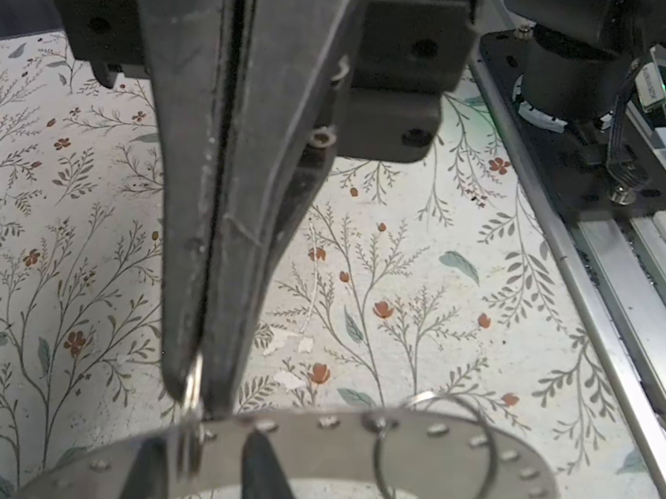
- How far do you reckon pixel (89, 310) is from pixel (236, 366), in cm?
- 32.0 cm
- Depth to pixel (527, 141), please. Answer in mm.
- 433 mm
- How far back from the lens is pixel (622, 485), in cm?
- 31.1 cm
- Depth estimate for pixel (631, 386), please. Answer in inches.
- 13.3 in
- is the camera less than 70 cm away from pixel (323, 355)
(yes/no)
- yes
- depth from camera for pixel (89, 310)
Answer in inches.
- 14.3 in
